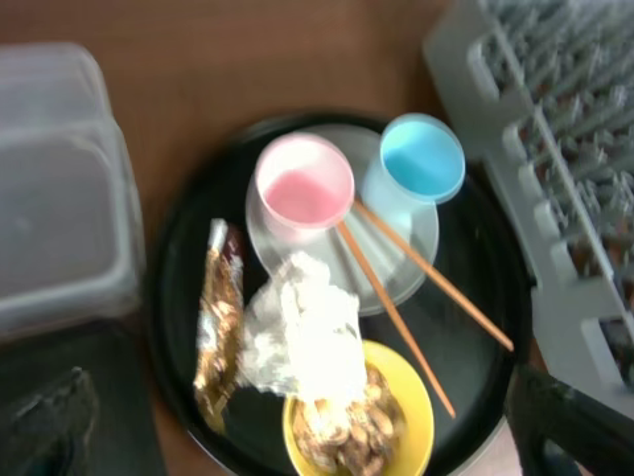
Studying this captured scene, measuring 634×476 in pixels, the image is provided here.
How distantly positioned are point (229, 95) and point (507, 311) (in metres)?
0.360

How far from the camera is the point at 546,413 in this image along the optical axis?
82 millimetres

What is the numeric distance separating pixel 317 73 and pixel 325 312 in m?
0.280

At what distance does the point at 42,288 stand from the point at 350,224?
27.9 centimetres

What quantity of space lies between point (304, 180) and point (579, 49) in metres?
0.423

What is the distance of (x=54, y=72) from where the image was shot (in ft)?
1.024

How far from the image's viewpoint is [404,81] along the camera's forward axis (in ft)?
1.643

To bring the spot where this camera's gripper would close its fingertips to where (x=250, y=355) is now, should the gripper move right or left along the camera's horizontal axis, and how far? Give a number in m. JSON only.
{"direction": "left", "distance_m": 0.050}

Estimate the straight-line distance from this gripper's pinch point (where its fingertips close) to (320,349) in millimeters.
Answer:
238

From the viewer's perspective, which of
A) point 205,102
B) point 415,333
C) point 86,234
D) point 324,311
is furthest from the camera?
point 205,102

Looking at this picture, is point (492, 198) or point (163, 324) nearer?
point (163, 324)

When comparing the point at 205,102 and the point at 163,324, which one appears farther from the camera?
the point at 205,102

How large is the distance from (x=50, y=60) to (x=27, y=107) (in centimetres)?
7.4

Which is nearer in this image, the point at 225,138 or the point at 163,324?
the point at 163,324

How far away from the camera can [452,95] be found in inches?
19.19

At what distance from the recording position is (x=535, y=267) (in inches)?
16.59

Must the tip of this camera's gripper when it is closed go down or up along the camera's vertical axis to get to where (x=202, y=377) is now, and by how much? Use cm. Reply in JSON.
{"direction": "down", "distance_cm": 8.2}

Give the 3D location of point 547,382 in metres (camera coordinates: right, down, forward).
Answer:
(0.044, 0.028, 0.083)

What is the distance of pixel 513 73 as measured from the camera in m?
0.408

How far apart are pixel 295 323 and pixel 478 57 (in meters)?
0.331

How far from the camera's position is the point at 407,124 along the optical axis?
1.212ft

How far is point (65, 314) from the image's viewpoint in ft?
1.145

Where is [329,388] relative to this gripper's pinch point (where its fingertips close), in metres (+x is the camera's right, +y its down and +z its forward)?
(0.013, 0.080, 0.232)

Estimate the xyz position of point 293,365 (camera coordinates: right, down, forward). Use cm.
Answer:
(-1.8, 9.6, 32.2)

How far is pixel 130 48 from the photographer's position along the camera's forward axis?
0.440m

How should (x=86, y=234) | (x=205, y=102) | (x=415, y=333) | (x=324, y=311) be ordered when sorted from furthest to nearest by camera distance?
(x=205, y=102)
(x=415, y=333)
(x=86, y=234)
(x=324, y=311)

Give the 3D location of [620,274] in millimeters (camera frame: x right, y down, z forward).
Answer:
(301, 36, 430)
